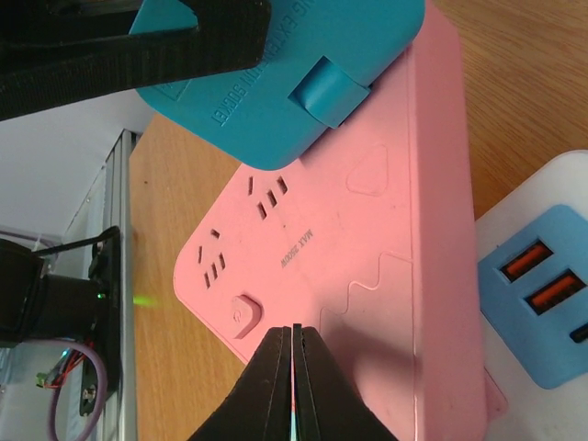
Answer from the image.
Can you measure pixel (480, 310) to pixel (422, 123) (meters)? 0.053 m
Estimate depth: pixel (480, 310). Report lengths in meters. 0.099 m
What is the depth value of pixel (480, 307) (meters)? 0.099 m
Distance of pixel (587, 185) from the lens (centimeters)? 8.9 cm
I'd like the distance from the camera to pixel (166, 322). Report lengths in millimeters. 297 mm
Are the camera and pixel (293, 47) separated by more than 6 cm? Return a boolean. true
